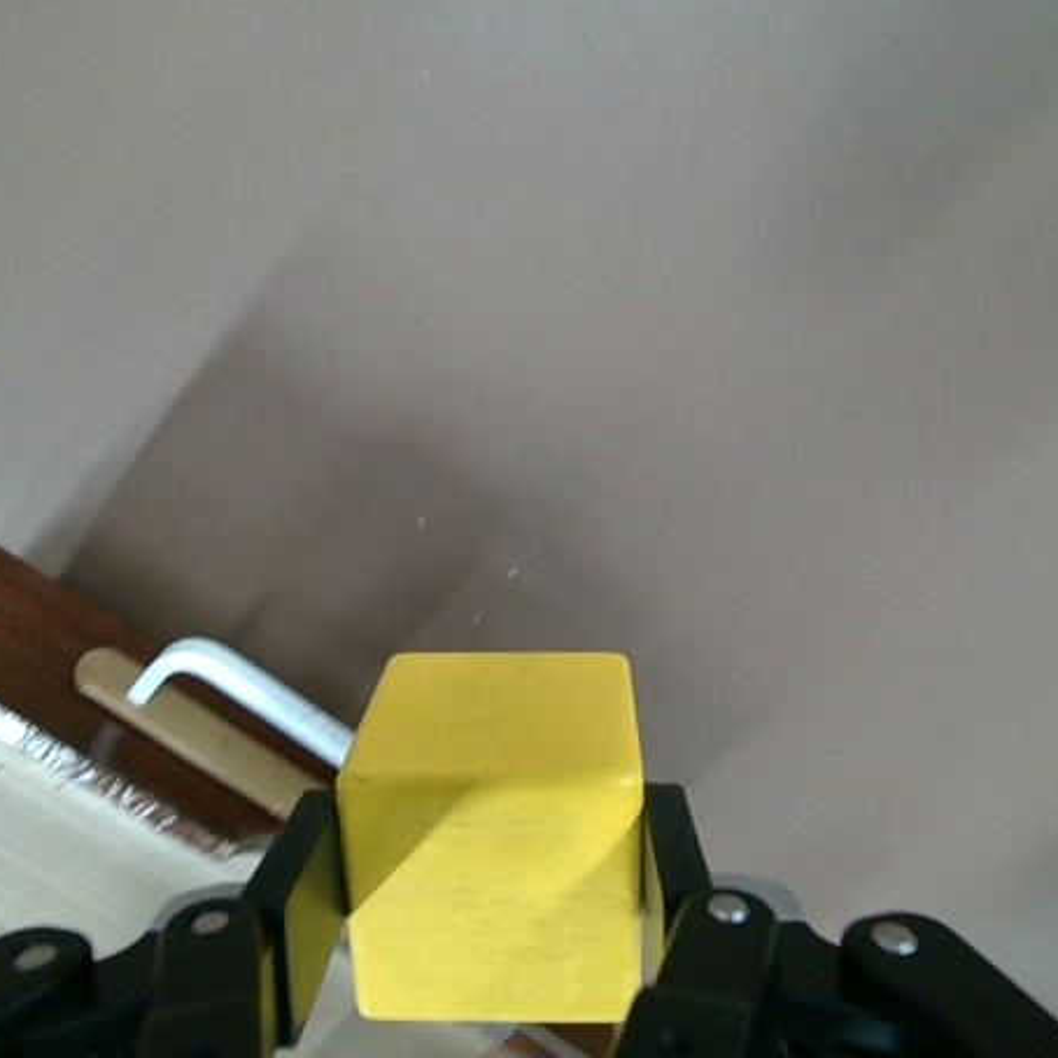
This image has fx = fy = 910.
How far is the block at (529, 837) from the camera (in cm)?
14.6
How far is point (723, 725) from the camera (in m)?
0.51
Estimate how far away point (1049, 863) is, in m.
0.55
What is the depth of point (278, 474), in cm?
45.5
